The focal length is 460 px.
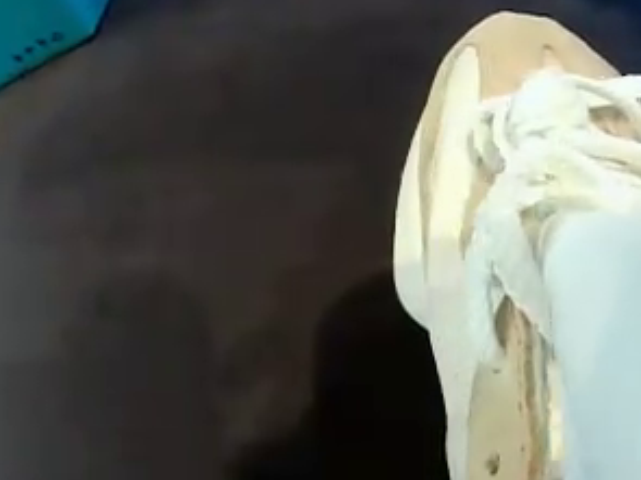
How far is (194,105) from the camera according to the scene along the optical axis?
23.1 centimetres

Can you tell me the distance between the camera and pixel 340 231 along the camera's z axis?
190 millimetres

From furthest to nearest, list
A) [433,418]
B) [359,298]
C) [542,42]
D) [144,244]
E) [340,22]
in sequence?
[340,22] → [144,244] → [359,298] → [433,418] → [542,42]

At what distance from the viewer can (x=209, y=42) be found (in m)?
0.248

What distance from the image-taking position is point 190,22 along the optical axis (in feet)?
0.853

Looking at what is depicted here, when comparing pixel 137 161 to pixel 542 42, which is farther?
pixel 137 161

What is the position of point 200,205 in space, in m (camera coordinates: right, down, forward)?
(-0.055, -0.017, 0.208)

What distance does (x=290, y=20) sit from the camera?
243 mm

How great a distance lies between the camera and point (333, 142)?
8.11 inches

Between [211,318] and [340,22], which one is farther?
[340,22]

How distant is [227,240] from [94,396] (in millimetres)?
95

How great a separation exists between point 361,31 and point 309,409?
0.619 feet

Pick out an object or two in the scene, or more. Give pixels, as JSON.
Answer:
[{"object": "sneaker", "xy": [498, 452]}]

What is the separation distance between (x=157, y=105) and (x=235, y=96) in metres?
0.048

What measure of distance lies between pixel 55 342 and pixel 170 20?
7.89 inches

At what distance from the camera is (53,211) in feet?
0.752

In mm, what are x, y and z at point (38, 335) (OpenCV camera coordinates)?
(-151, 39, 205)

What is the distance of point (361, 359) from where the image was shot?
0.170 m
